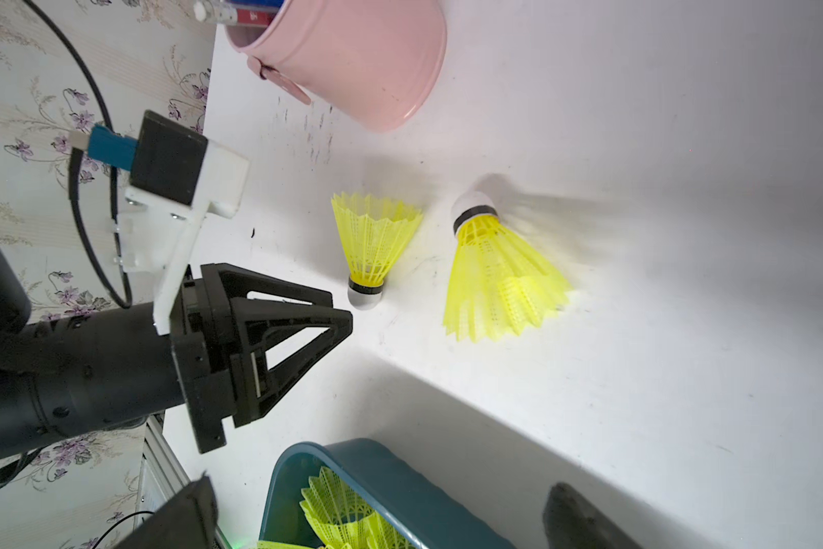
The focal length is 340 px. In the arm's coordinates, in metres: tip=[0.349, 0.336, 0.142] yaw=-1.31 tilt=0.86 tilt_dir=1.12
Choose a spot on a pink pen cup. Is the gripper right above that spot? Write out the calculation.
Pink pen cup: at (354, 58)
Spot straight below the gripper: (523, 413)
Offset right in the image ≈ -0.073 m
Offset up in the image ≈ 0.193 m
Image right, in the arm's axes = (cos(yaw), sin(yaw)) = (cos(-1.31), sin(-1.31)) = (0.258, -0.966)
Image up, in the arm's axes = (-sin(yaw), cos(yaw)) = (0.966, 0.258)
Move = offset right × image right + offset up × image up = -0.073 × (0.258, -0.966) + 0.193 × (0.966, 0.258) = (0.168, 0.120) m
Target = tip + move = (0.349, 0.336) + (0.168, 0.120) = (0.517, 0.456) m
Length of the move = √(0.168² + 0.120²) = 0.206 m
Lined up (within 0.02 m)? 0.206 ≥ 0.02, so no
